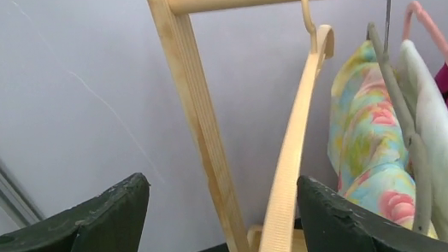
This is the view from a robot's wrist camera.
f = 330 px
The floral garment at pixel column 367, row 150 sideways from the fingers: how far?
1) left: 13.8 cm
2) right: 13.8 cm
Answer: 2
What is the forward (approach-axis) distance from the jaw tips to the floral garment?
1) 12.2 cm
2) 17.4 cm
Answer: 1
